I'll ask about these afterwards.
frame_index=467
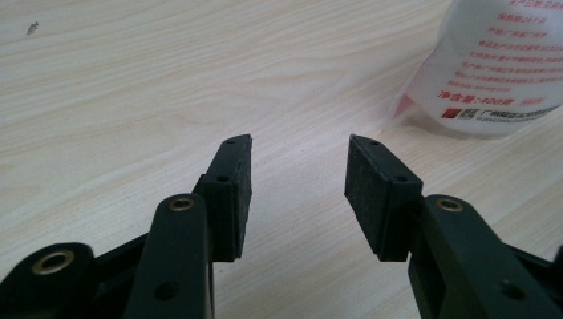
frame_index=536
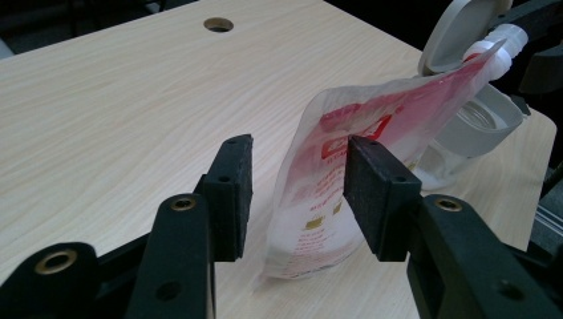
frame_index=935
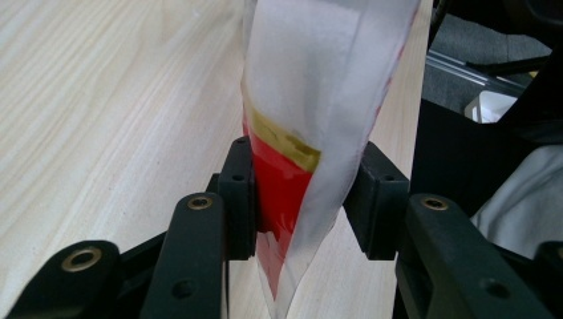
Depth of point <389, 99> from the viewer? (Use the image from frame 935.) Point <389, 99> sits about 0.269 metres away.
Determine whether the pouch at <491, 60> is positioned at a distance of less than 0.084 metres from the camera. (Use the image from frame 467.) no
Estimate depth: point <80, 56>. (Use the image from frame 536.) 0.378 metres, roughly.
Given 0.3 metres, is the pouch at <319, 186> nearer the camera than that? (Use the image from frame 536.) yes
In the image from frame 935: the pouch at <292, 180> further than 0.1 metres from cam no
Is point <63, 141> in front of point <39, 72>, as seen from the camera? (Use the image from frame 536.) yes
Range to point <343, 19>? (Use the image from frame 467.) Point <343, 19> sits about 0.240 metres away.
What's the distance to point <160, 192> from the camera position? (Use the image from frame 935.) Roughly 0.202 metres from the viewpoint.
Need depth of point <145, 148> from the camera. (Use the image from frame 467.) Roughly 0.166 metres.
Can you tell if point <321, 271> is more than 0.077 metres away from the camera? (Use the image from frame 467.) yes
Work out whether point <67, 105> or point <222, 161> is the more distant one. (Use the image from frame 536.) That would be point <67, 105>.
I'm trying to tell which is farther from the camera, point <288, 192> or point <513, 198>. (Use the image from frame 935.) Point <513, 198> lies farther out.
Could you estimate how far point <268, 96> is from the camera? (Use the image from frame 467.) Maybe 0.191 metres.
